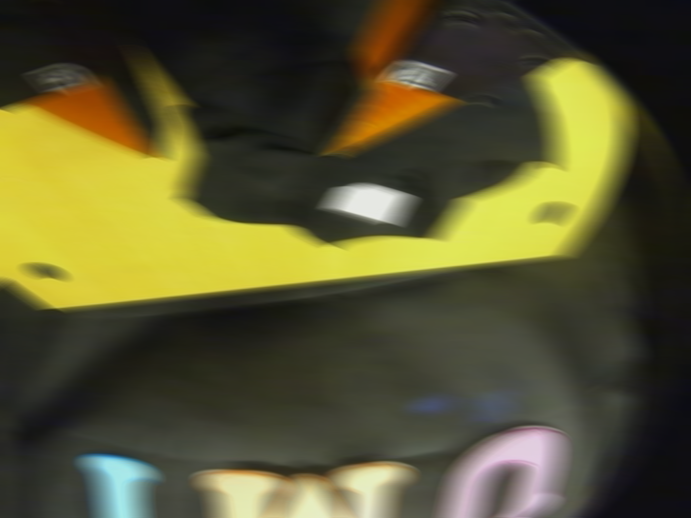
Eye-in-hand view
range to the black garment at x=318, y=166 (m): 0.27
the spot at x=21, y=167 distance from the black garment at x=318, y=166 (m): 0.29
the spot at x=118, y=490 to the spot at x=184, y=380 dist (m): 0.32
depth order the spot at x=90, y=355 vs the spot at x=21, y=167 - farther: spot at x=90, y=355
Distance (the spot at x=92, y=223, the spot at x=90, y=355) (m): 0.43
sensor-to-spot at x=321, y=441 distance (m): 0.40
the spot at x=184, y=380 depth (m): 0.44
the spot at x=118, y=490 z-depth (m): 0.28
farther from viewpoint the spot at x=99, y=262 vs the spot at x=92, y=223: spot at x=99, y=262
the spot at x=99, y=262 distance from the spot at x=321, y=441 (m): 0.46
